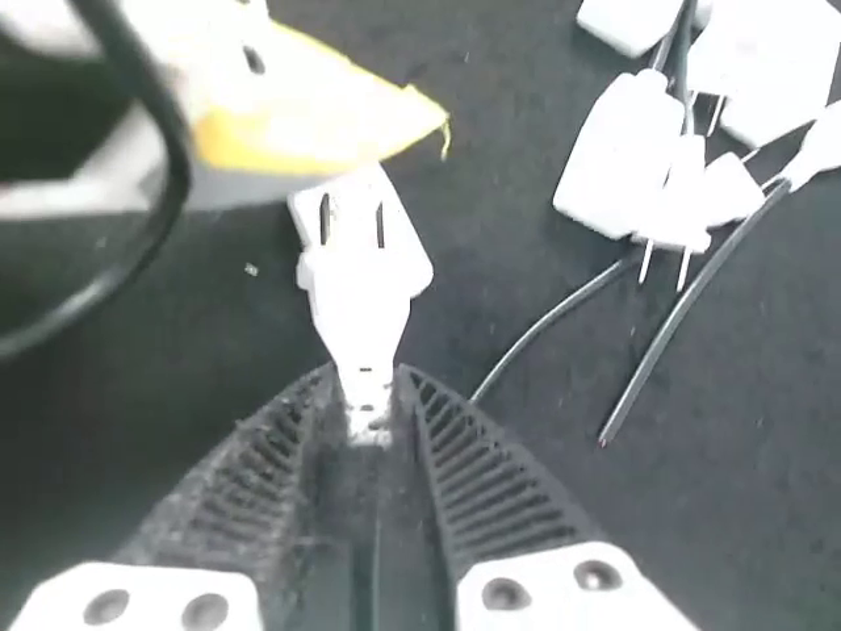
Does the white corded block at (620, 161) have a width larger than 6.8 cm? Yes or no?
no
Along whichever side is longest, how long is the white corded block at (620, 161)?
6.1 cm
Depth reading at the white corded block at (620, 161)?
19.9 cm
